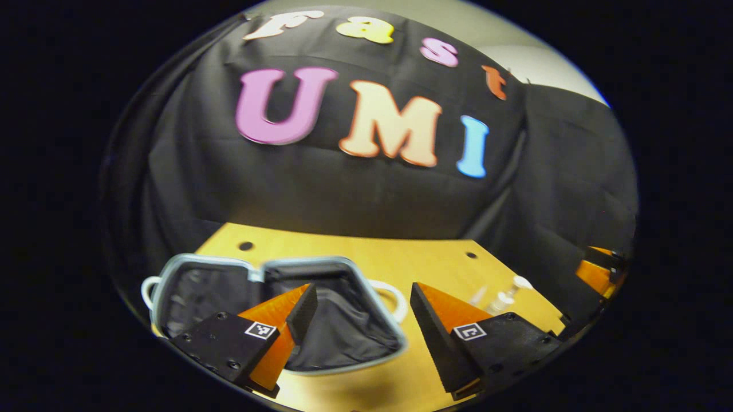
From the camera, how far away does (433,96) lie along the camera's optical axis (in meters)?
0.520

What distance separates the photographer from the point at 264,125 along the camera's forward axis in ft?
1.426

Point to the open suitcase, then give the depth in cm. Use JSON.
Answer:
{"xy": [343, 321], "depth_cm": 29.9}

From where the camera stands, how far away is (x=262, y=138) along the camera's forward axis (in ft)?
1.486

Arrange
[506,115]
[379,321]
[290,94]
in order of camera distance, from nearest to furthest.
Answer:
1. [379,321]
2. [290,94]
3. [506,115]

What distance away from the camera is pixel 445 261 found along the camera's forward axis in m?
0.604

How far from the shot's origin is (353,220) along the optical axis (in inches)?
25.63

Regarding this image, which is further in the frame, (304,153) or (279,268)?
(304,153)

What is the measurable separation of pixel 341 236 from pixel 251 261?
340mm

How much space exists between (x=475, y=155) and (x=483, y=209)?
0.316m

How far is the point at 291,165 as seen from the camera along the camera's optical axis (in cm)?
51.7

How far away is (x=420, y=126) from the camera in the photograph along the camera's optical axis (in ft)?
1.823

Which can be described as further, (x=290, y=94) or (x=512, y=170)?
(x=512, y=170)

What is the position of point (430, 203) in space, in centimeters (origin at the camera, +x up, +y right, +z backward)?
(2.5, 25.0, -67.7)

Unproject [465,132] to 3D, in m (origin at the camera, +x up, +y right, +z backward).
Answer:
(0.346, 0.395, -0.592)

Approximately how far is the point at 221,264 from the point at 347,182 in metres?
0.458

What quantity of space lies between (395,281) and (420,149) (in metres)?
0.497

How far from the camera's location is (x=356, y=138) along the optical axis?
0.525m
